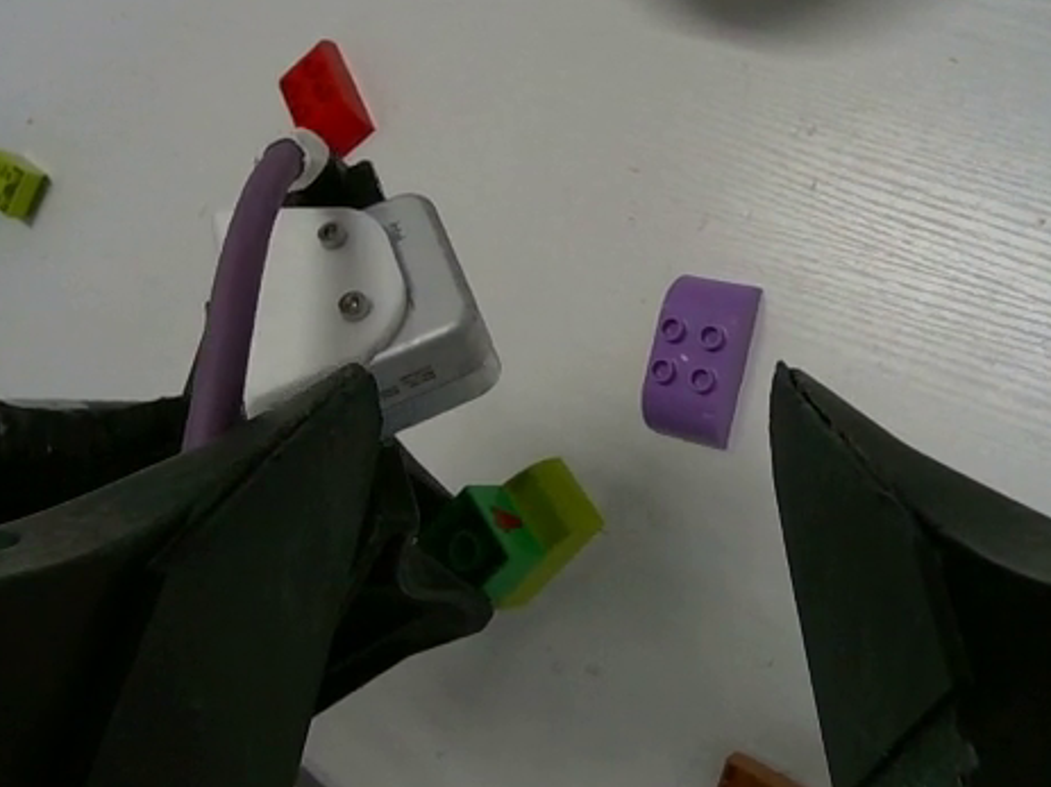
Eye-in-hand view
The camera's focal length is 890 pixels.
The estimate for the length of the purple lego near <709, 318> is 6.0 cm.
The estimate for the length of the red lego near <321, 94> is 5.4 cm.
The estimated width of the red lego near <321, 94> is 3.4 cm.
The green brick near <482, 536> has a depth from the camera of 30.9 cm.
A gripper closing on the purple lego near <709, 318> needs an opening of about 3.5 cm.
